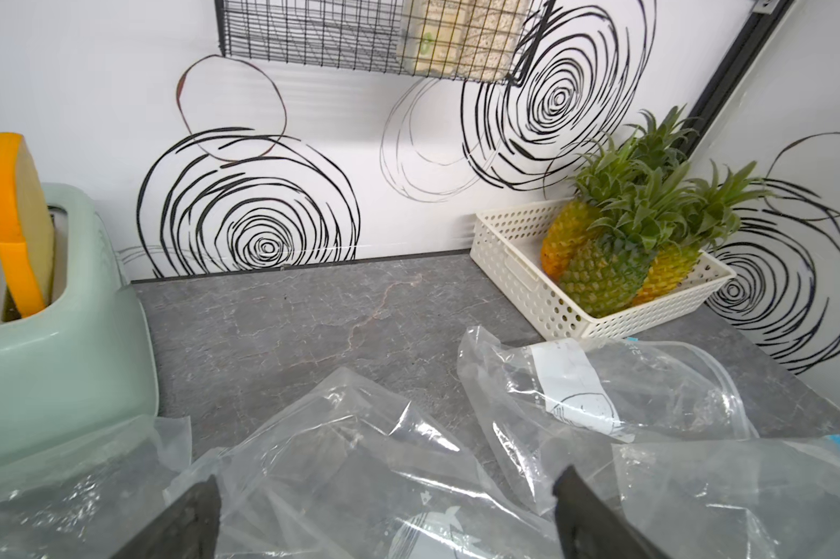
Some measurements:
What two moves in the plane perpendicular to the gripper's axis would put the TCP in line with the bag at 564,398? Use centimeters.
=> Right: 19.6 cm, down: 18.4 cm.
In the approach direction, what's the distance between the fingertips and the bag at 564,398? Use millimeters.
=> 238 mm.
